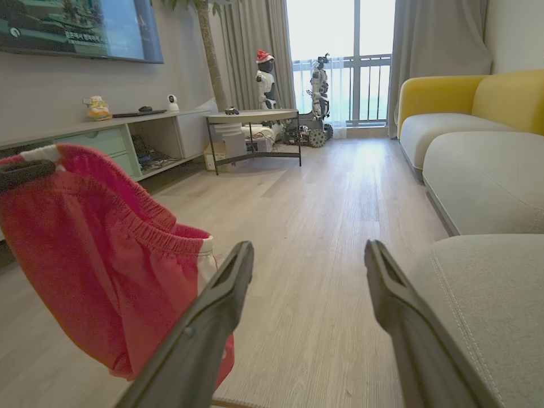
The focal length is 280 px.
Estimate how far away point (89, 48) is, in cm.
180.5
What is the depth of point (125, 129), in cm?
164.6
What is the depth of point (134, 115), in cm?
203.5
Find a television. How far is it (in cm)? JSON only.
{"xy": [86, 29], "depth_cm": 178.0}
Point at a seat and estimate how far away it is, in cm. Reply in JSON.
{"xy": [517, 182], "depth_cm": 74.5}
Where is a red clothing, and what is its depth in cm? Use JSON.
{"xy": [114, 262], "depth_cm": 23.8}
